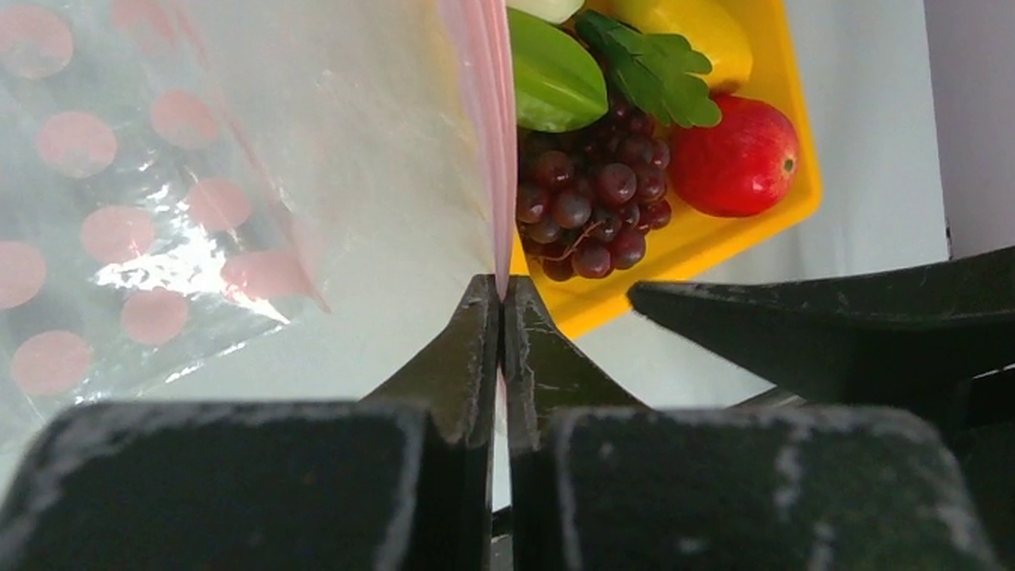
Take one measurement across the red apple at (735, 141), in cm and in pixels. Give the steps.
Physical span ≈ 7.4 cm
Endpoints: (728, 215), (740, 97)
Apparent span = √((740 - 728)² + (215 - 97)²) = 119 px
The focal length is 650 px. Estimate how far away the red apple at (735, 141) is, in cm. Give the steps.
Depth = focal length · physical span / apparent span = 650 · 7.4 / 119 = 40.4 cm
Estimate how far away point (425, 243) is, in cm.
35.7
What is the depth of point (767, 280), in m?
0.501
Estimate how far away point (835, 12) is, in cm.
54.9
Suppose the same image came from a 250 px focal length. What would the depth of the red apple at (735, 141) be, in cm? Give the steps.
Depth = focal length · physical span / apparent span = 250 · 7.4 / 119 = 15.5 cm
